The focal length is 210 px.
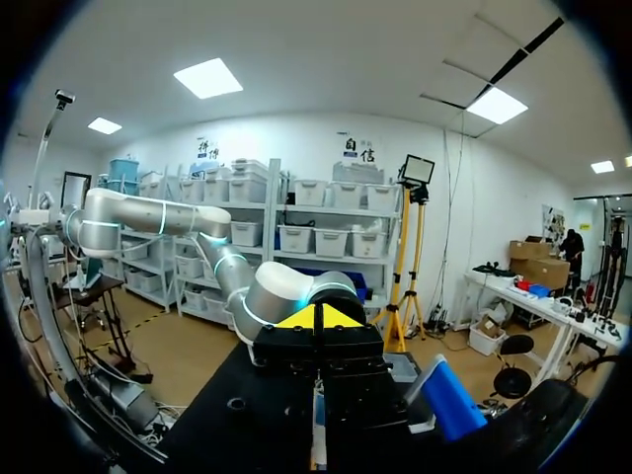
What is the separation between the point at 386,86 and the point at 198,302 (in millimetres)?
3060

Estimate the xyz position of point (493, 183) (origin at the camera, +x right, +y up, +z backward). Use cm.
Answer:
(250.5, 69.2, -218.9)

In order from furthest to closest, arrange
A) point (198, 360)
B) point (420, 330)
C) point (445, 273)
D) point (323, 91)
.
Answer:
1. point (445, 273)
2. point (420, 330)
3. point (323, 91)
4. point (198, 360)

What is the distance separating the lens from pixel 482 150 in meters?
2.183

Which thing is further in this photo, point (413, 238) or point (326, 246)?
point (413, 238)

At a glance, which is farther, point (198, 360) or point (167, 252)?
point (167, 252)

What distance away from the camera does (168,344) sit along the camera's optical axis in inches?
54.66

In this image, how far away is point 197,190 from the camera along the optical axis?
190.5 centimetres

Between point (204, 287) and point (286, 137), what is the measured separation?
6.806ft

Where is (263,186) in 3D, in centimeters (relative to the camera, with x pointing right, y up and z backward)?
(-59.1, 46.3, -206.3)

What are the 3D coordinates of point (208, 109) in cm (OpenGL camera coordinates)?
(-147.5, 161.0, -211.9)

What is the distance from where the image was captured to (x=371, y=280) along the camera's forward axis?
2320 mm

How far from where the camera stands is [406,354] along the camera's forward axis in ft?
2.123

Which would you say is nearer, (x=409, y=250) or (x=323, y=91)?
(x=323, y=91)

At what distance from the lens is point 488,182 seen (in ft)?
7.204

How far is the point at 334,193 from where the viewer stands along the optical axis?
1832 mm

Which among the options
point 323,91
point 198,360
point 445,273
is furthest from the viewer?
point 445,273

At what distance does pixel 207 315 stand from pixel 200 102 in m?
2.554

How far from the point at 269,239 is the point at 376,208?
100.0 cm

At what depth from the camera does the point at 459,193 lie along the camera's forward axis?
2239mm

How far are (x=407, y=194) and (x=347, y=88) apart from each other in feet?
4.120

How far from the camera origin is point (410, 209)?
2.240m

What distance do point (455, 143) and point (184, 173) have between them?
12.480 ft
